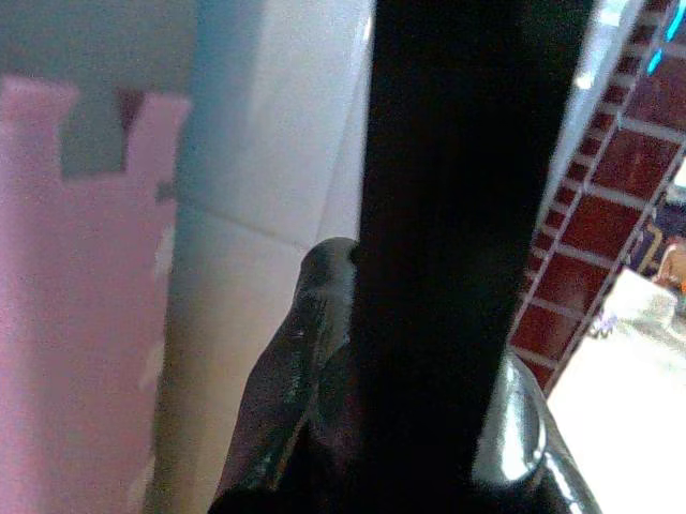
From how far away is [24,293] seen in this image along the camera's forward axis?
8.62 inches

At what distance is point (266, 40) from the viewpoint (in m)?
0.359

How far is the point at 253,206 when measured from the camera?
1.355 feet

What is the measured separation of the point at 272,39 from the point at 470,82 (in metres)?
0.355

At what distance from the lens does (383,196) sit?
5.1 centimetres

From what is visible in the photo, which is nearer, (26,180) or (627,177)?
(26,180)

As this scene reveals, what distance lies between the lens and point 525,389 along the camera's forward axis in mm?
63

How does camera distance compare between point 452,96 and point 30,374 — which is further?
point 30,374

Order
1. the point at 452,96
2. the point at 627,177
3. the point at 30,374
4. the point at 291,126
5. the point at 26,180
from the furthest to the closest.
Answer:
1. the point at 291,126
2. the point at 627,177
3. the point at 30,374
4. the point at 26,180
5. the point at 452,96

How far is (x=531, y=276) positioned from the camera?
35.3cm

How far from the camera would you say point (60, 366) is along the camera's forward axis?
262mm

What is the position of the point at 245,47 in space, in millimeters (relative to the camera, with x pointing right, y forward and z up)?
(-83, 367, 174)

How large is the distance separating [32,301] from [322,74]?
0.256 meters

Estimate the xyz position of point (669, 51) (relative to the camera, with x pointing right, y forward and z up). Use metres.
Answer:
(0.201, 0.271, 0.126)

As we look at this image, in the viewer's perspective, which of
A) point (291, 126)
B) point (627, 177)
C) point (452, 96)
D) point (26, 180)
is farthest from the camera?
point (291, 126)

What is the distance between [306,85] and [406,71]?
33.7cm

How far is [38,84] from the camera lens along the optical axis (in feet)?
0.621

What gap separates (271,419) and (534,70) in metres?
0.053

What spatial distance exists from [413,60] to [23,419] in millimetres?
298

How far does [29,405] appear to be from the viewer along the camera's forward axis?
248 millimetres

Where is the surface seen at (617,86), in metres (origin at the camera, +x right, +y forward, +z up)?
(0.180, 0.286, 0.111)

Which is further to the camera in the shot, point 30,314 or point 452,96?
point 30,314

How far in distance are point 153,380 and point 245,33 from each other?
31.2 cm
